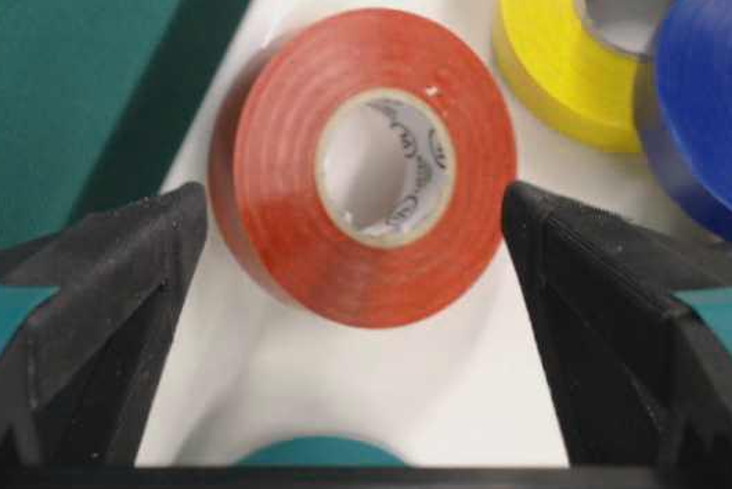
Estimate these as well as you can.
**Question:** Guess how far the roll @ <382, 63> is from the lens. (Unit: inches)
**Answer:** 7.9

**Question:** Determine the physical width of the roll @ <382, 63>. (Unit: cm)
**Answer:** 7.4

